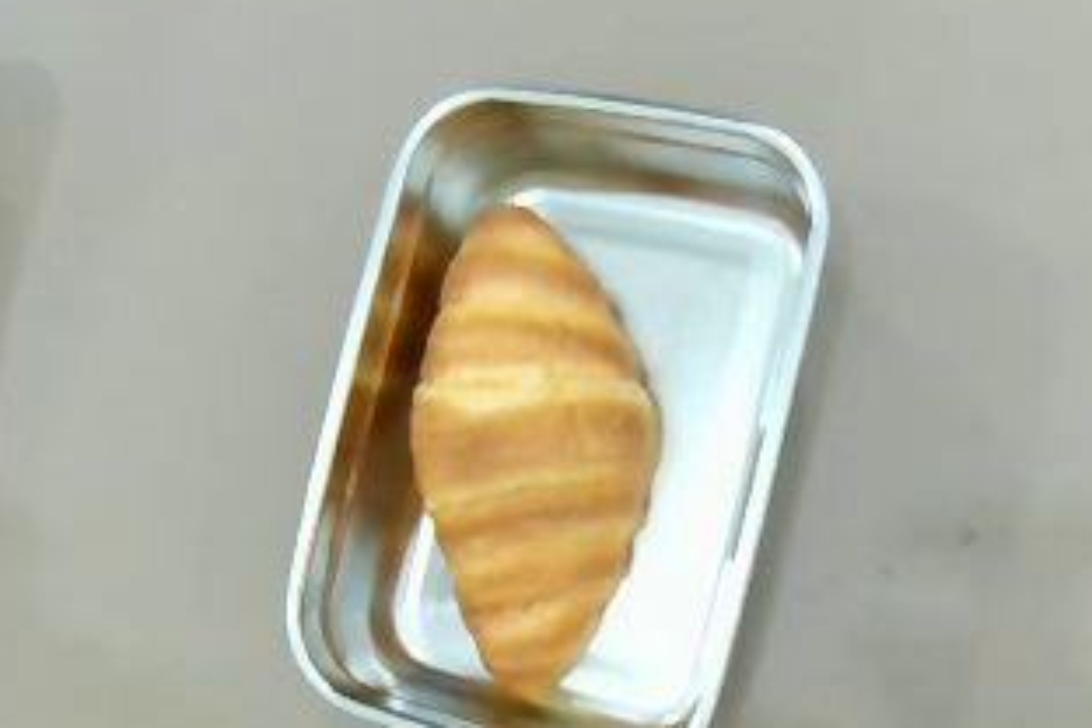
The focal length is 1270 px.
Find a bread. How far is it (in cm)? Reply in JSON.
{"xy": [537, 414], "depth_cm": 35.0}
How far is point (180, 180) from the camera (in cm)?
43.6
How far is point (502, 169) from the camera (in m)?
0.375
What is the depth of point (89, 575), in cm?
43.6
